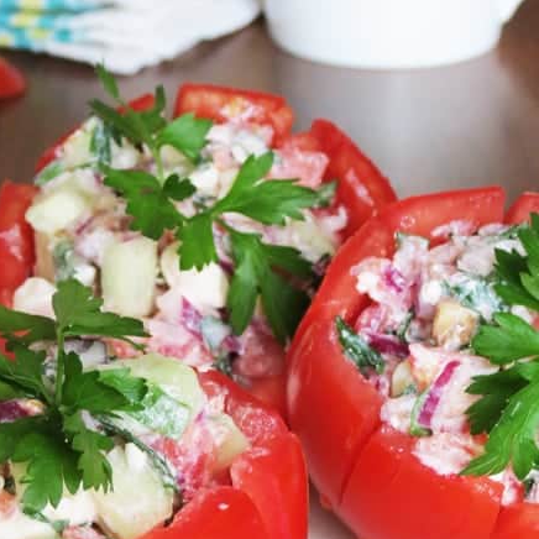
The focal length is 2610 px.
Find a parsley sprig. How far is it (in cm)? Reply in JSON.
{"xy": [214, 218], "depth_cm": 56.7}
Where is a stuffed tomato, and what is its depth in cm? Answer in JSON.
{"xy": [74, 533], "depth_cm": 46.9}
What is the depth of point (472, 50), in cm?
84.1
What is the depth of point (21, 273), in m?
0.595
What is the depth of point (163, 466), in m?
0.481
